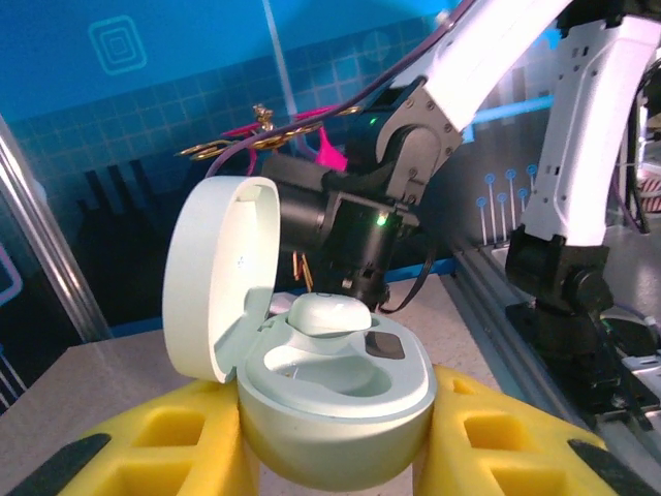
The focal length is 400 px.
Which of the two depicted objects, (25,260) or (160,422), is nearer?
(160,422)

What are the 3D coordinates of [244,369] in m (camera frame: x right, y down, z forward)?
(-0.016, 0.023, 0.075)

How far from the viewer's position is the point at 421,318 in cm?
58.5

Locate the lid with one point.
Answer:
[222, 269]

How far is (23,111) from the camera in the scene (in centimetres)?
66.4

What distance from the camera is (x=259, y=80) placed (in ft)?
2.123

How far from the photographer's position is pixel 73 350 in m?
0.744

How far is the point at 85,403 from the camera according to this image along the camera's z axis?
581 millimetres

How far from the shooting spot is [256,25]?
617mm

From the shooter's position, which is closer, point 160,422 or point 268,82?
point 160,422

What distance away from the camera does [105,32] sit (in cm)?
62.1

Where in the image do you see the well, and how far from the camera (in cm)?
(331, 374), 7.9 cm

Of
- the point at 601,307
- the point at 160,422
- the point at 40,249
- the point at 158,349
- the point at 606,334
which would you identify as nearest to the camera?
the point at 160,422

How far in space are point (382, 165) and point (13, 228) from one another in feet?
2.336

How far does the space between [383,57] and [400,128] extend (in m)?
0.415

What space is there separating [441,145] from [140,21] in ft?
1.850

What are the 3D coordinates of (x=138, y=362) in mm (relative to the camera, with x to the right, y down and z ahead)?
(-314, 188, 655)

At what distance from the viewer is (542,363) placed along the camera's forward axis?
450mm

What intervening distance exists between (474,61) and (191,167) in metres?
0.535

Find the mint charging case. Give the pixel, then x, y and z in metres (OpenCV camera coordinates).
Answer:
[341, 398], at (0.002, 0.025, 0.066)

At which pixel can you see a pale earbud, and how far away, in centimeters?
[327,313], 8.8 centimeters
